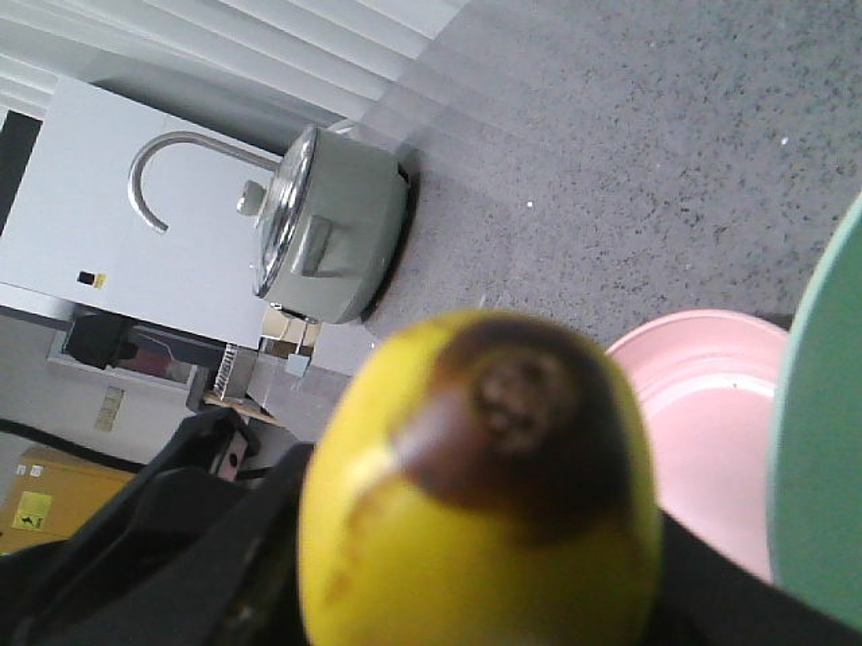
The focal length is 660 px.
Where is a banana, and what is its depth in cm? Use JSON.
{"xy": [480, 512], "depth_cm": 6.0}
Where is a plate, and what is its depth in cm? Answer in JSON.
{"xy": [702, 366], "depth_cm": 30.4}
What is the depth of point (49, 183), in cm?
172.7
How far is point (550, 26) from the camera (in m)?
0.612
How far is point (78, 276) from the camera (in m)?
1.758
